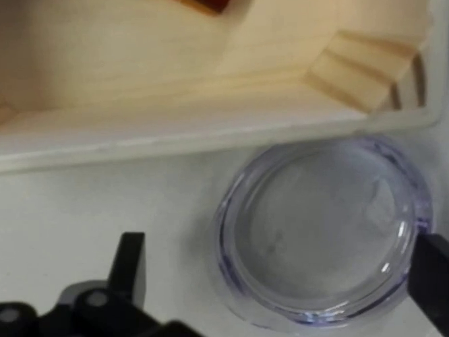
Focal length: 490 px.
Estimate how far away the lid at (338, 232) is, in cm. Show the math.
Real span ≈ 8.2 cm
Opposite edges: (214, 245), (432, 223)
Apparent span = √((432 − 214)² + (245 − 223)²) = 219 px
Distance from the camera = focal length × real span ÷ apparent span = 490 × 8.2 ÷ 219 = 18.3 cm
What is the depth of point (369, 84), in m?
0.12
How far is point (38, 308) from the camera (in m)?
0.20
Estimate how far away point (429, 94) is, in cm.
10.8
